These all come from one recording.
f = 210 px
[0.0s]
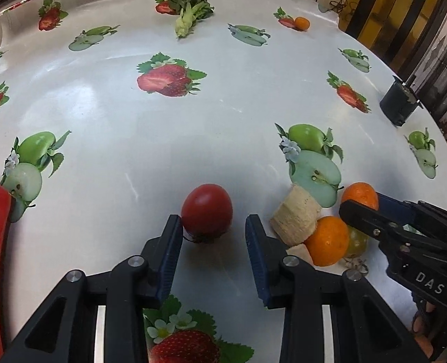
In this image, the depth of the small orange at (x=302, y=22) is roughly 35.3 centimeters.
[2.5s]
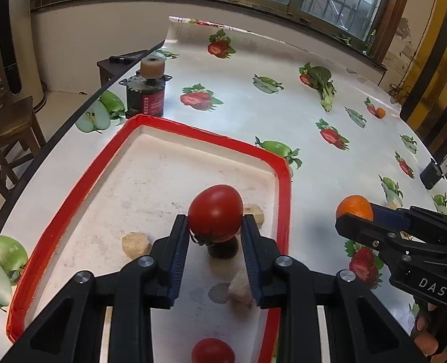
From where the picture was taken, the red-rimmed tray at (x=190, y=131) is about 25.7 centimeters away.
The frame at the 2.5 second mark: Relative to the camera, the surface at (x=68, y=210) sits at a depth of 16.0 centimeters.
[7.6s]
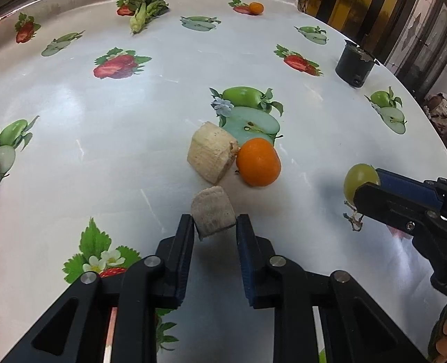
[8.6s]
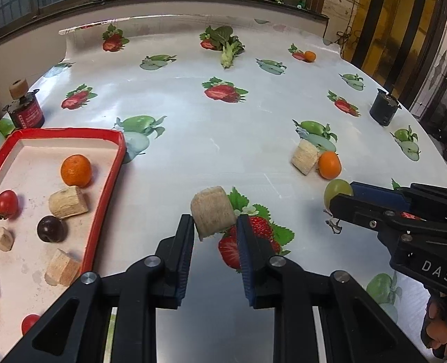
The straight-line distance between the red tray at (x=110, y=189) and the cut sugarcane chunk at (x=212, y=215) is 12.5 centimeters.
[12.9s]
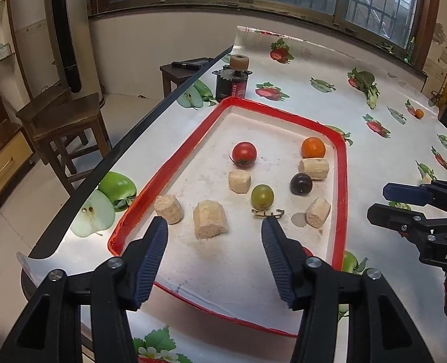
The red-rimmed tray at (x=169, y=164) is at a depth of 23.3 centimeters.
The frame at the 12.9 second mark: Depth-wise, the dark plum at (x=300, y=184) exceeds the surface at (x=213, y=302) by 7.2 centimeters.
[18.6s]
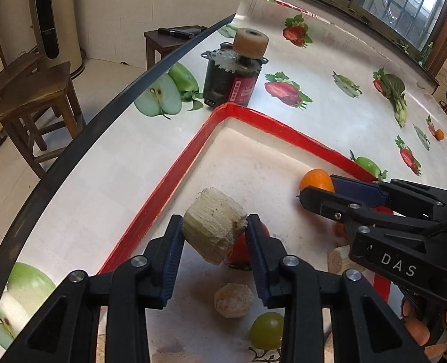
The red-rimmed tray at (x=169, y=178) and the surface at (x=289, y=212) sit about 10.3 centimeters from each other.
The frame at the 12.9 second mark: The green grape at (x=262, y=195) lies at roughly 22.3 centimeters from the camera.
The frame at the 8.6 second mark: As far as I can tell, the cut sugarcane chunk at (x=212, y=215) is 11.6 centimeters from the camera.
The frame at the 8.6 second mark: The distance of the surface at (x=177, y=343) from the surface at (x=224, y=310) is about 4.9 centimeters.
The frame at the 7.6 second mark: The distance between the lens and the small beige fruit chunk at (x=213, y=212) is 11.8 centimeters.
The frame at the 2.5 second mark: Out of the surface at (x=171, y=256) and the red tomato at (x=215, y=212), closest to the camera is the surface at (x=171, y=256).
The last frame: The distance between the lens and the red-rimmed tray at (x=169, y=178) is 14.2 centimeters.
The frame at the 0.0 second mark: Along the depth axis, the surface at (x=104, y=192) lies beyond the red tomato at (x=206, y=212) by 2.3 centimeters.
